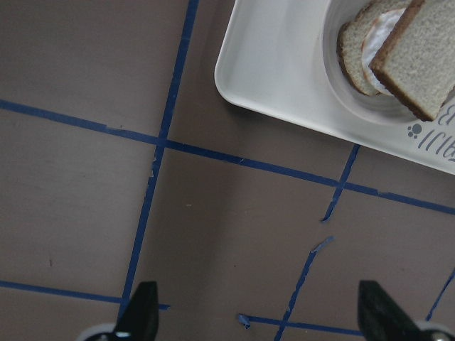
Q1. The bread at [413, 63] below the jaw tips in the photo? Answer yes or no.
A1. No

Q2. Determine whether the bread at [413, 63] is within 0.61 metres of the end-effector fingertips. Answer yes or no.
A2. Yes

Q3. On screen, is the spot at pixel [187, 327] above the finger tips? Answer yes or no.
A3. No

